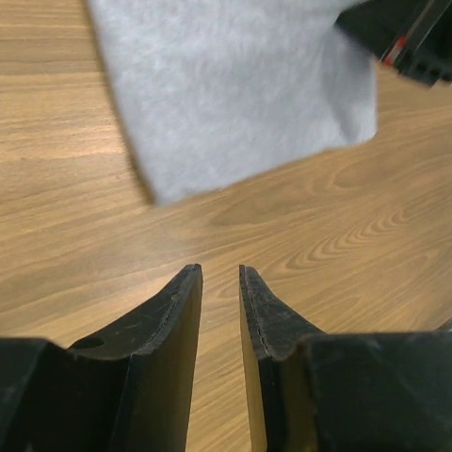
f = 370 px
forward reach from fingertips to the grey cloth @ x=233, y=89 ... 0.20m.
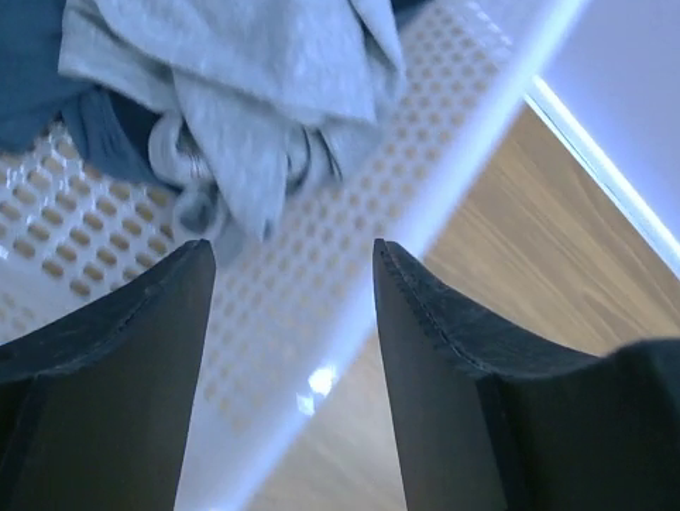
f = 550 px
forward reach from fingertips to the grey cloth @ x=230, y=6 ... 0.11m.
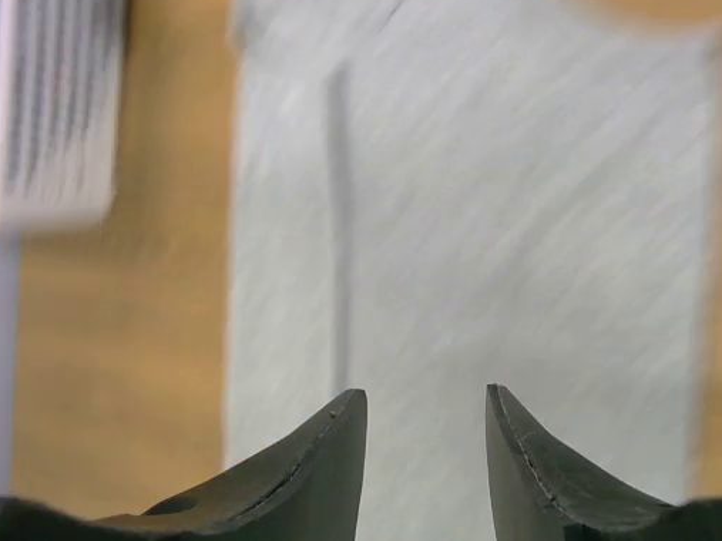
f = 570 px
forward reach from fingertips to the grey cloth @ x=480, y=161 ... 0.20m.
